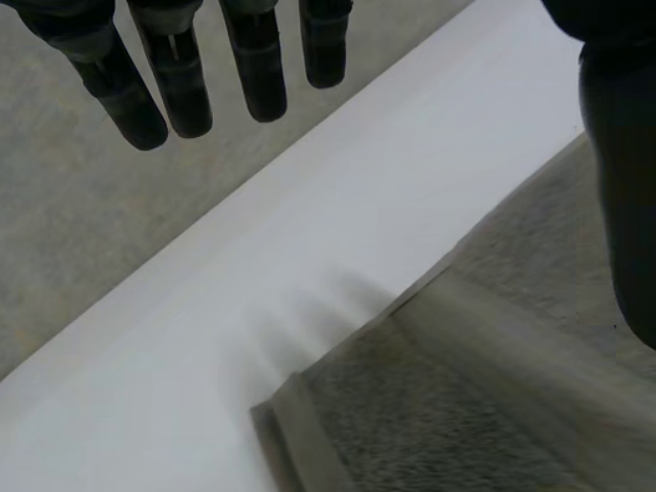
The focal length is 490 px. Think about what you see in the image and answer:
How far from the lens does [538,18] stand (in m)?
0.49

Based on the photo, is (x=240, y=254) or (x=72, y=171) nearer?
(x=240, y=254)

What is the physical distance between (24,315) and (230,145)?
305 millimetres

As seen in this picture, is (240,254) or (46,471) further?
(240,254)

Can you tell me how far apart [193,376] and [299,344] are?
8.7 cm

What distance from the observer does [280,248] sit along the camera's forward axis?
39.3 centimetres

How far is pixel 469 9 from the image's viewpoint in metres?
0.68

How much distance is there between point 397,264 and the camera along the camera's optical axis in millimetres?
281

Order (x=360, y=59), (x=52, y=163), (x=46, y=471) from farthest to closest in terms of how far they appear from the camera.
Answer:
(x=360, y=59) → (x=52, y=163) → (x=46, y=471)

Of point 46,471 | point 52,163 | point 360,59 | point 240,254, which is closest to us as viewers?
point 46,471

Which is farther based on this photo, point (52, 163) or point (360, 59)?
point (360, 59)

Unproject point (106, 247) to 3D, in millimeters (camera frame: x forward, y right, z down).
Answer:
(568, -256, 2)

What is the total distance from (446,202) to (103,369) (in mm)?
314

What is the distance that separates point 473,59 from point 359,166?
0.18 metres

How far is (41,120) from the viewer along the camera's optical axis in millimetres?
517

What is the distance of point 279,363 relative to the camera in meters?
0.27

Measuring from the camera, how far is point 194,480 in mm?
239

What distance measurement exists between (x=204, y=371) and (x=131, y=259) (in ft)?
1.04

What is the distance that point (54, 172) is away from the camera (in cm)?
53.1

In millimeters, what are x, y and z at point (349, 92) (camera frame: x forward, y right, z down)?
(652, 28, -201)

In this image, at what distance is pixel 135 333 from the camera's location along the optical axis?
431mm

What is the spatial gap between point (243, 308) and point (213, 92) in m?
0.33

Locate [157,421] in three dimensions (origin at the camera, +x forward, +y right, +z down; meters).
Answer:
(0.300, -0.106, 0.109)
